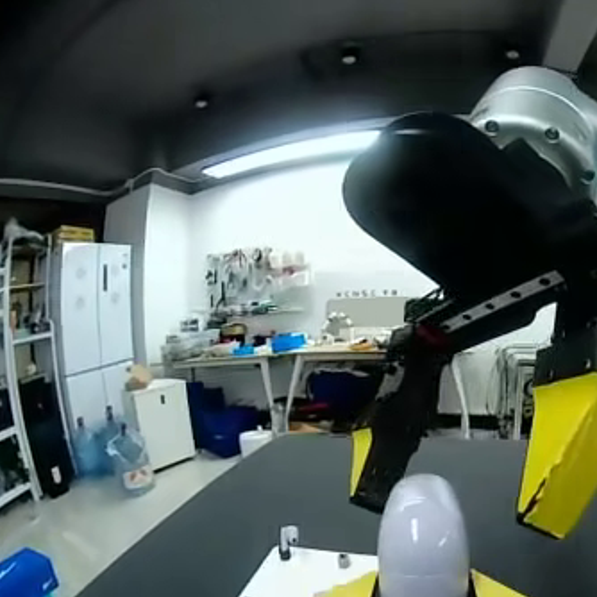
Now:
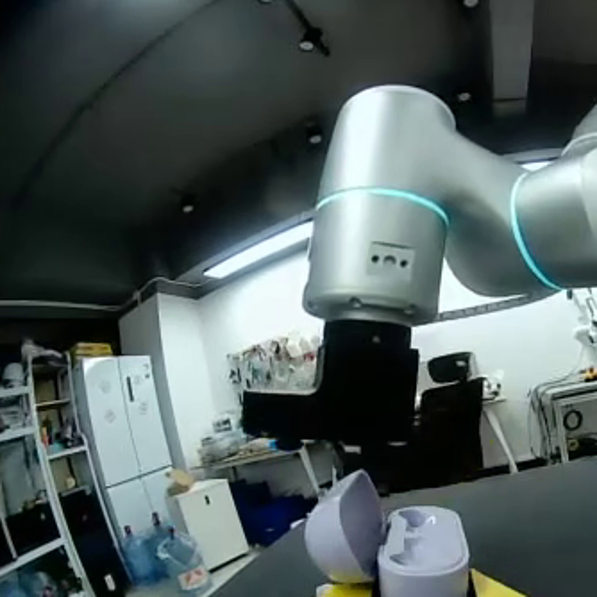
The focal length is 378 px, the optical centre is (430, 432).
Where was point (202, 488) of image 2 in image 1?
[160, 387]
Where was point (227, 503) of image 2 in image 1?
[182, 404]
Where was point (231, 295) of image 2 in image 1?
[225, 196]
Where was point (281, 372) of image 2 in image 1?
[258, 281]
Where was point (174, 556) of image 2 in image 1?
[122, 454]
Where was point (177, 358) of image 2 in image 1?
[158, 251]
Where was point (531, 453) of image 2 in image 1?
[485, 408]
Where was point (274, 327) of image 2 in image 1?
[261, 237]
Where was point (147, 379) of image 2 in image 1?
[124, 269]
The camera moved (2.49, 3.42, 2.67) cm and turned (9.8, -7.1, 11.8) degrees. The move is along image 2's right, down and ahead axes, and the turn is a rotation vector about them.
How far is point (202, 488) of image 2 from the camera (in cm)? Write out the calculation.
Same point in image 1: (160, 387)
Lens distortion: too large to triangulate
Depth ≈ 234.1 cm
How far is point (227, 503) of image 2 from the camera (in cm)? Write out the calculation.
Same point in image 1: (182, 404)
Lens distortion: too large to triangulate
Depth ≈ 249.4 cm
